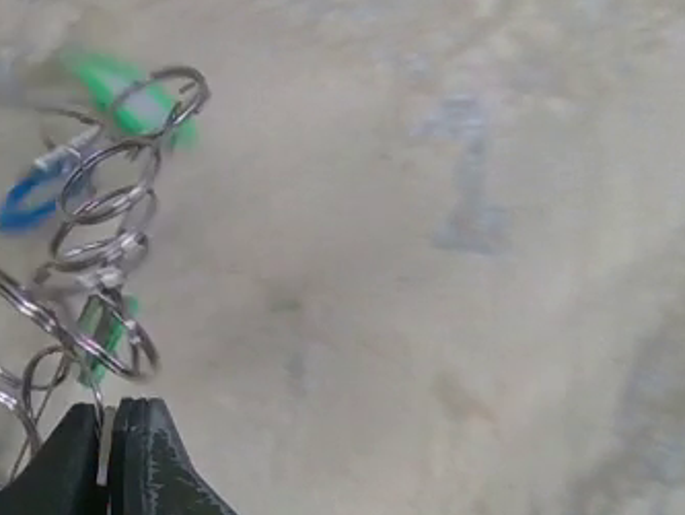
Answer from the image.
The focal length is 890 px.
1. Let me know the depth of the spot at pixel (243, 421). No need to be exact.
281 mm.
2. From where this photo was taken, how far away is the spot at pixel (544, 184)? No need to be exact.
341 mm.
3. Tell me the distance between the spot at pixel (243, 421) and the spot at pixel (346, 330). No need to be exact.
46 mm.
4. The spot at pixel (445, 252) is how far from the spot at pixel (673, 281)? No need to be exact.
111 mm.
